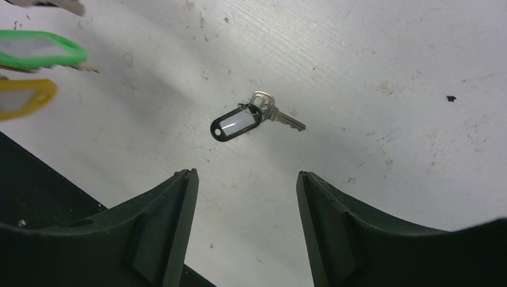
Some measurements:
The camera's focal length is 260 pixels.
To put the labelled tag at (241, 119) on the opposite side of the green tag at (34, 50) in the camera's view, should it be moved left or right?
Left
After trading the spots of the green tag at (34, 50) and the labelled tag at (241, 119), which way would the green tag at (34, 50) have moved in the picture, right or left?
Right
